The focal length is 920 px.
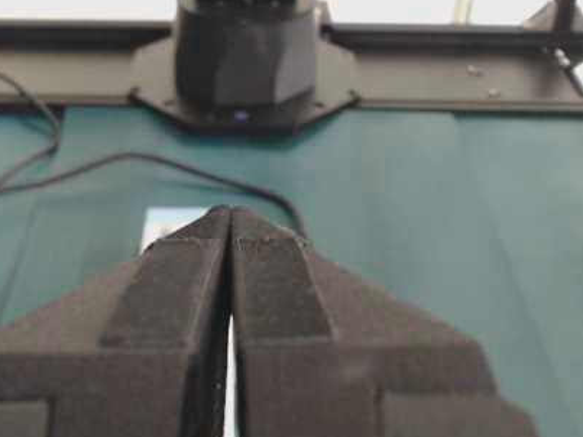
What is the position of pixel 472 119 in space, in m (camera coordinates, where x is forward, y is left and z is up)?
(0.815, -0.159, 0.087)

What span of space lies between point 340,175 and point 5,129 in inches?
11.24

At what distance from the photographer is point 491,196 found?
711 mm

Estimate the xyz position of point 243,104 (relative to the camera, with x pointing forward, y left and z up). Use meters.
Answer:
(0.783, 0.041, 0.097)

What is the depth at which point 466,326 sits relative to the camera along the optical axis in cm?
58.3

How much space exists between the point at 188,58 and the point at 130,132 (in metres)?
0.082

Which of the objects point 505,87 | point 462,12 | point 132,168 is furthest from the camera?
point 462,12

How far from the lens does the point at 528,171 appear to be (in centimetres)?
74.6

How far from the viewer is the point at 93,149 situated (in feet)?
2.425

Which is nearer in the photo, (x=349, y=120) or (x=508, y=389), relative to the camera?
(x=508, y=389)

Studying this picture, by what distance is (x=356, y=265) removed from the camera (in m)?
0.629

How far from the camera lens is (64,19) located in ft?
3.015

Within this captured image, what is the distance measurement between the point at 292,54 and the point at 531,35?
312mm

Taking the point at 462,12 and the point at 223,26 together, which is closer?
the point at 223,26

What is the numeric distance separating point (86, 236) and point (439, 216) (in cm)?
25.6

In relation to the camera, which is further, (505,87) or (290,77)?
(505,87)

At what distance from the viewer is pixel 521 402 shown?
0.533 m

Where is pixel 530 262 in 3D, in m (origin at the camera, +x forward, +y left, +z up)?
(0.642, -0.164, -0.030)

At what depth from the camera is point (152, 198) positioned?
0.687 m

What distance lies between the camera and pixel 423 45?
0.949m

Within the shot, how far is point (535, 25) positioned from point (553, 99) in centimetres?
17.4

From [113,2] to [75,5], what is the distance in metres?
0.050

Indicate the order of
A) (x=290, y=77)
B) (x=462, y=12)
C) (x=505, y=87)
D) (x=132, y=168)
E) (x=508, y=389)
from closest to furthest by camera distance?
(x=508, y=389) < (x=132, y=168) < (x=290, y=77) < (x=505, y=87) < (x=462, y=12)
